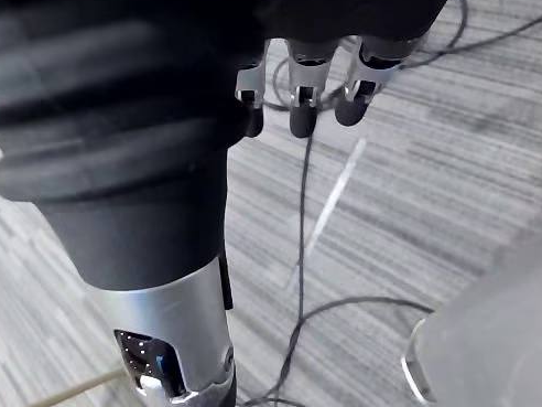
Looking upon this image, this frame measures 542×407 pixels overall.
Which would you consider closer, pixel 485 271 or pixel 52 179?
pixel 52 179

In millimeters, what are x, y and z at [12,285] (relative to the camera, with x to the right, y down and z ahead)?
(-976, 308, 1172)

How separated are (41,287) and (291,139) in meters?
1.021

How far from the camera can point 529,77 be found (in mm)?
499

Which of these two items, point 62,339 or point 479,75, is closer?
point 479,75

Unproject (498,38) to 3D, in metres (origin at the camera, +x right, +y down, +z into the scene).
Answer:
(0.332, -0.243, 0.517)

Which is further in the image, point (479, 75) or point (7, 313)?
point (7, 313)

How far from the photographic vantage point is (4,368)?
46.12 inches

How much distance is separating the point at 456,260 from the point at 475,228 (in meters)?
0.055

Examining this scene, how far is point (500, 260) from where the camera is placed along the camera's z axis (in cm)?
50.7

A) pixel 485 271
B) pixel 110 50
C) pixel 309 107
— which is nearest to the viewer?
pixel 110 50

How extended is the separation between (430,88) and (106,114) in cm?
60.7

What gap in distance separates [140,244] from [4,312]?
5.126ft

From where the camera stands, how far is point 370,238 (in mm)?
594

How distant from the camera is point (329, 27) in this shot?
0.083 meters

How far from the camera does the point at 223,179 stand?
2.71 inches

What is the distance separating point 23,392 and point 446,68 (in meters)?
1.558

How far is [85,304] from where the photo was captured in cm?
96.9

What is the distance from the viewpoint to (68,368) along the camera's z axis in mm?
987

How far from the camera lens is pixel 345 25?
0.083 meters

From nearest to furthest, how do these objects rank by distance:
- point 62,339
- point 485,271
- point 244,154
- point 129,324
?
point 129,324 < point 485,271 < point 244,154 < point 62,339

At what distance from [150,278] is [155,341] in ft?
0.048

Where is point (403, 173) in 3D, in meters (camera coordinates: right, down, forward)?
(0.219, -0.050, 0.575)
